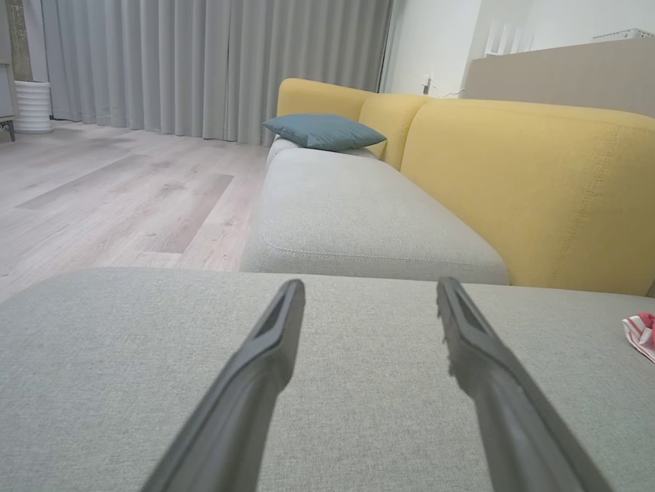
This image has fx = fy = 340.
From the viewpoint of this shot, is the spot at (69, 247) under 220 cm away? Yes.
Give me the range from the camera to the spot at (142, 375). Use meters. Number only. 0.280
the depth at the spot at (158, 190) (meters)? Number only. 1.878
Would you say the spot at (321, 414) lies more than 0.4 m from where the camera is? No.
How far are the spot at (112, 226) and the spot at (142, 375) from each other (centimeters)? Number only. 134.3
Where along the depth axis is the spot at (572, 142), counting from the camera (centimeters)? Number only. 63.1
